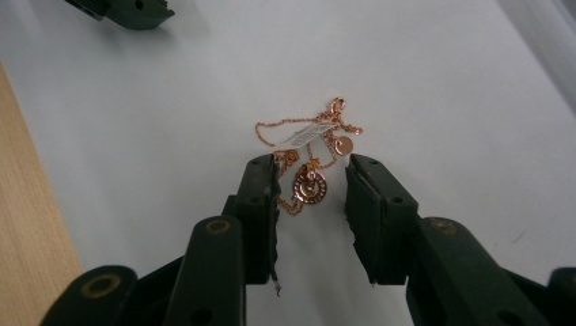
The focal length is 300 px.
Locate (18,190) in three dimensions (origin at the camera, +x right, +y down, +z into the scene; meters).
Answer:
(-0.124, 0.013, 0.135)

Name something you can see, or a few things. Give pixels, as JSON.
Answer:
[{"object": "rose-gold chain", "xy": [337, 118]}, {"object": "ring pendant", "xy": [310, 188]}]

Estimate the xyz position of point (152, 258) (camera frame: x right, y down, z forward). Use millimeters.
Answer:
(-51, 36, 112)

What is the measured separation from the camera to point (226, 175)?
0.114 metres

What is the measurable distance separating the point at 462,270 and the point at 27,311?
17.2 centimetres

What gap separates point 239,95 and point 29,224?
0.114 metres

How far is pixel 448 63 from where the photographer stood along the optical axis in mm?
118

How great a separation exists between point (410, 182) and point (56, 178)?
5.45 inches

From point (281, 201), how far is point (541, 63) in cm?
11.7

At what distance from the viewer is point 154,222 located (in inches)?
4.45

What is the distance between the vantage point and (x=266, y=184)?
79 millimetres

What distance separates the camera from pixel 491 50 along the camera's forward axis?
118mm

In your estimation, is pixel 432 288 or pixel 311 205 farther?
pixel 311 205

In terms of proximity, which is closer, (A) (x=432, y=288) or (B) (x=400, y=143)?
(A) (x=432, y=288)

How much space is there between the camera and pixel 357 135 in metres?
0.115

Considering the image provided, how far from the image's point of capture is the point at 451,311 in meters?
0.051

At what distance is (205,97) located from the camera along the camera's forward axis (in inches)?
4.63

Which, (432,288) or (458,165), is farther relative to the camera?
(458,165)
